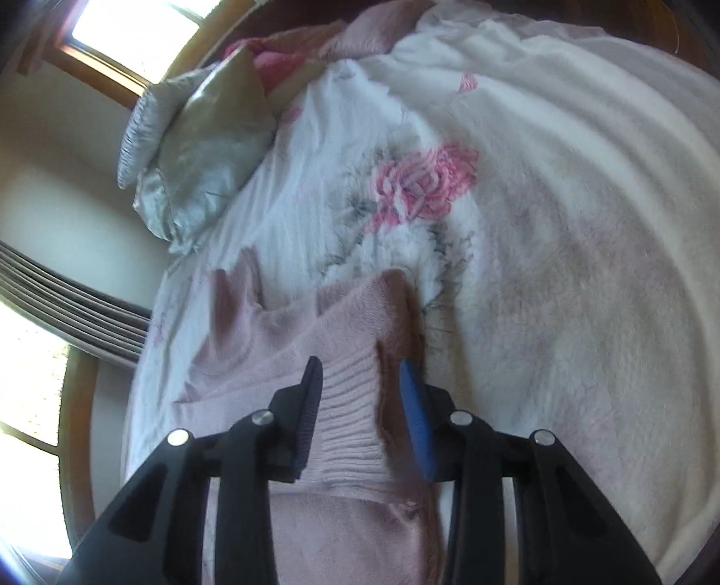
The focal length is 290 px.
How much further from the camera does the sweater located at (x=359, y=538) appear to be than the spot at pixel (x=498, y=449)? [millimeters]
Answer:
84
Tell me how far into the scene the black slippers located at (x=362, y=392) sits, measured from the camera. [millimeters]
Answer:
Can't see any black slippers
Which is further off, the white bedspread located at (x=567, y=270) or the spot at pixel (x=425, y=411)?
Answer:
white bedspread located at (x=567, y=270)
Is the camera closer to the spot at pixel (x=309, y=207) than to the spot at pixel (x=564, y=303)? Return a boolean.
Answer:
False
